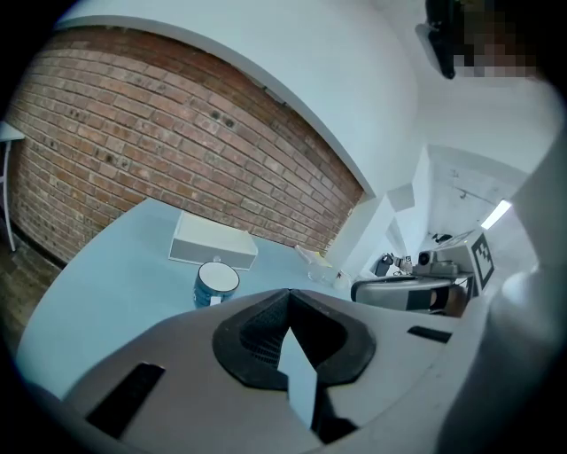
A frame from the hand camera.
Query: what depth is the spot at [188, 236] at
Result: 285 millimeters
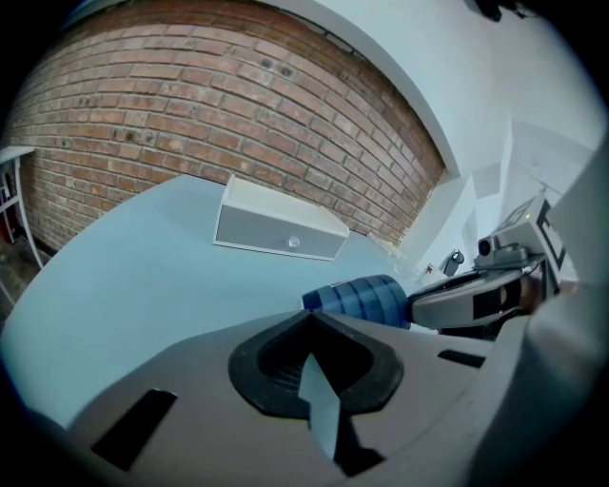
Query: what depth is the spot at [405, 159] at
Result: 579 millimeters
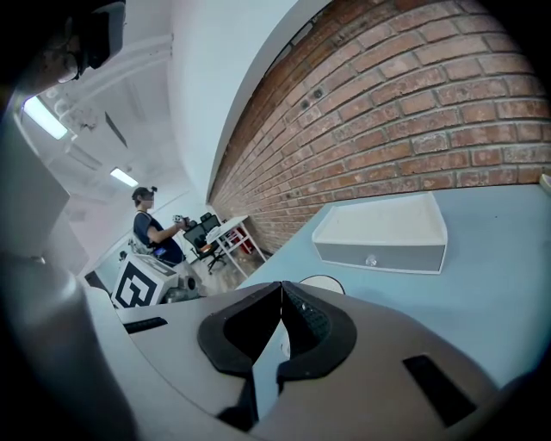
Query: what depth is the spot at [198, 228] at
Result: 2802 millimeters
